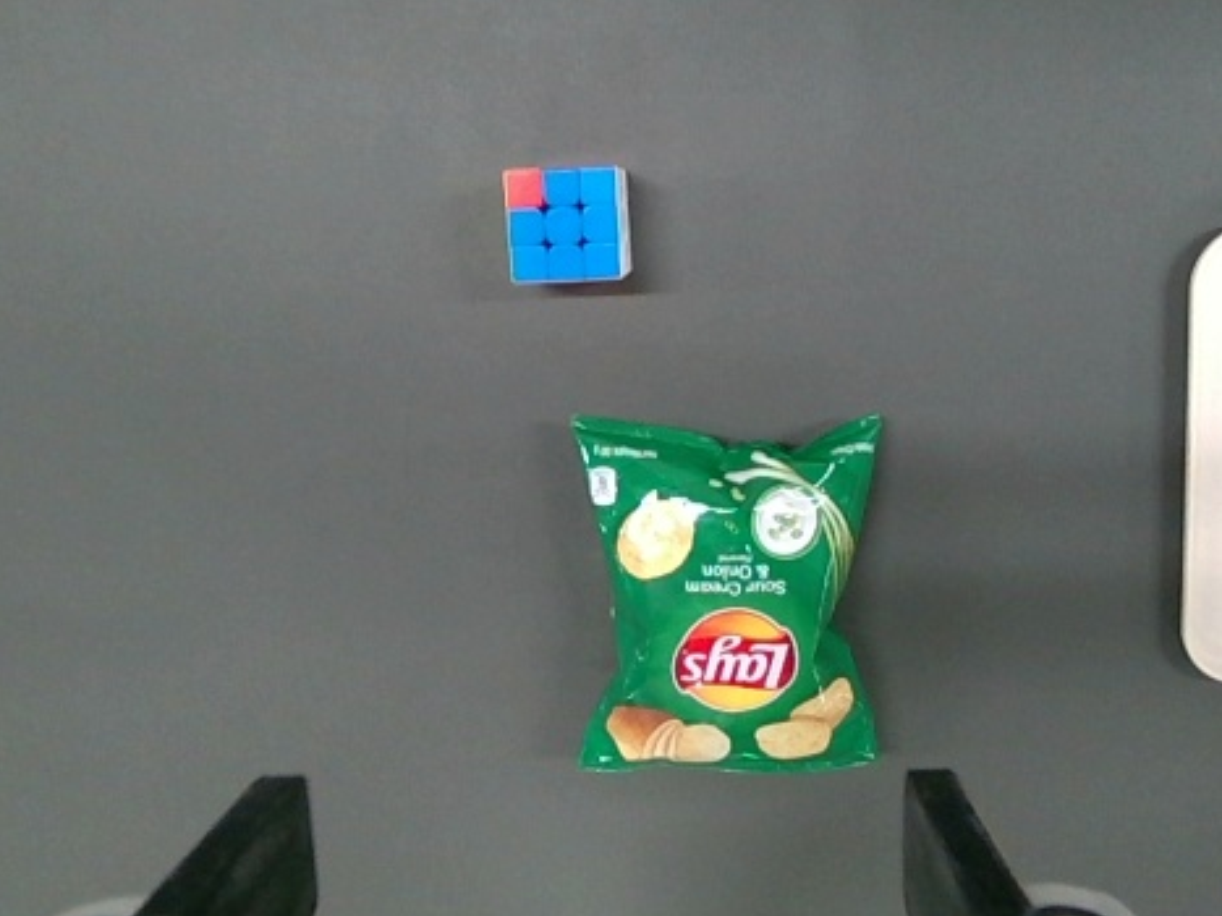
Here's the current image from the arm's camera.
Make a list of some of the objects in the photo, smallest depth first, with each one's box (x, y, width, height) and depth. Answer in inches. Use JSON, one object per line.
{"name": "blue puzzle cube", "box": [502, 167, 129, 118], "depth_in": 19.6}
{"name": "green chip bag", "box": [573, 416, 309, 356], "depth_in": 21.0}

